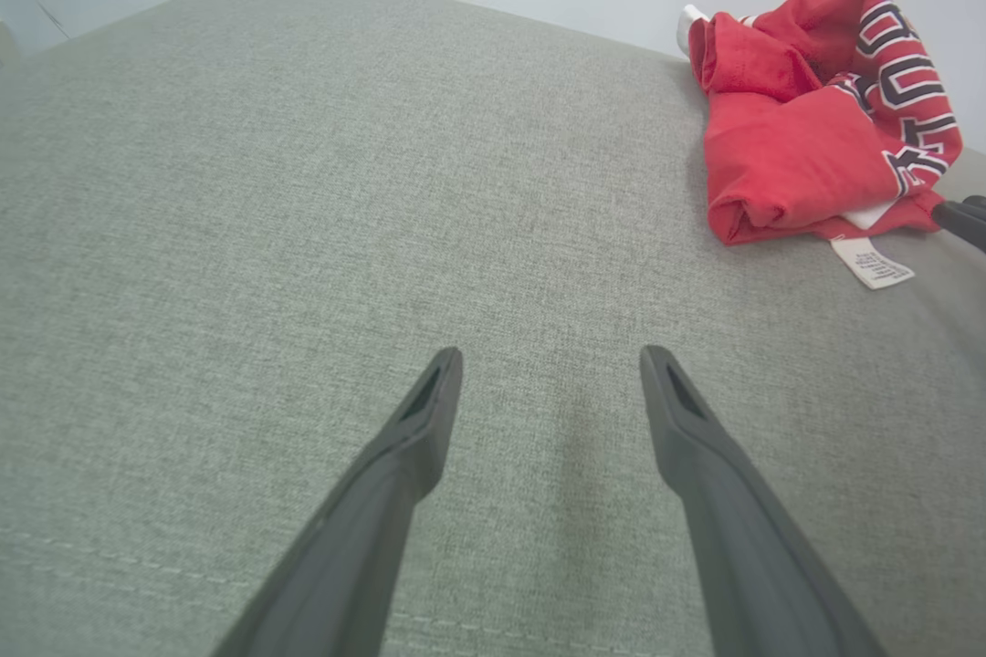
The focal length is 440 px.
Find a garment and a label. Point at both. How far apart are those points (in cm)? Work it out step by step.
Garment: pixel (835, 147), depth ≈ 18.8 cm
Label: pixel (880, 272), depth ≈ 20.7 cm
Difference in the image plane ≈ 6.2 cm
Depth difference = 20.7 - 18.8 = 1.9 cm
Distance = sqrt(difference in the image plane^2 + depth difference^2) = sqrt(6.2^2 + 1.9^2) = 6.5 cm
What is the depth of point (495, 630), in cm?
11.8
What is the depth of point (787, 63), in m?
0.253
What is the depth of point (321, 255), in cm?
16.2
